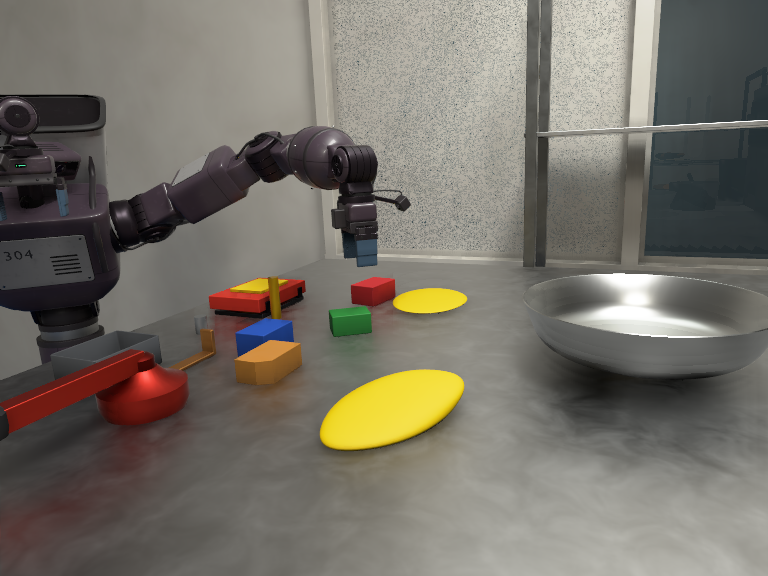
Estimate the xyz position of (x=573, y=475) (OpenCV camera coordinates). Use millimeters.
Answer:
(197, 195, 578)

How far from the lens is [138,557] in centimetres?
48.6

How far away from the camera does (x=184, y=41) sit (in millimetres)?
2265

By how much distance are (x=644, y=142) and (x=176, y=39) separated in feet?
6.029

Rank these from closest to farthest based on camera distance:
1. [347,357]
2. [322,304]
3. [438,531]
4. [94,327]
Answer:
[438,531]
[347,357]
[322,304]
[94,327]

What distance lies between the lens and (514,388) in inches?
31.23

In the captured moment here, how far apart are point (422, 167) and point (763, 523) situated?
1.644m

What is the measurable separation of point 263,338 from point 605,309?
2.007 feet

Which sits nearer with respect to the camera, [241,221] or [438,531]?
[438,531]

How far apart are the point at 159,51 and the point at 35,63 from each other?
76.5 centimetres

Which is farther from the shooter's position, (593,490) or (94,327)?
(94,327)

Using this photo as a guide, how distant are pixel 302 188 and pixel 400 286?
3.099 feet

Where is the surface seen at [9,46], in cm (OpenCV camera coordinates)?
(-179.2, -115.6, 265.9)

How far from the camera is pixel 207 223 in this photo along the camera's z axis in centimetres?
243.6

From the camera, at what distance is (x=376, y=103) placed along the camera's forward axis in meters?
2.006

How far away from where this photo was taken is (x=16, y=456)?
666 mm

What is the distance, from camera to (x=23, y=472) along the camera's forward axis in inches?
24.81

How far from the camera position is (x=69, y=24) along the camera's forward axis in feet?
8.144

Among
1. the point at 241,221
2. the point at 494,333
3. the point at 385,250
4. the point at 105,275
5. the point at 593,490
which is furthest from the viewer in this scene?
the point at 241,221

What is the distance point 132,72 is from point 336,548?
2476mm

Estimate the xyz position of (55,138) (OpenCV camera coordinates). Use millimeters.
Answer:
(-770, -350, 1303)

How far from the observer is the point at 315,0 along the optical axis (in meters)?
1.954
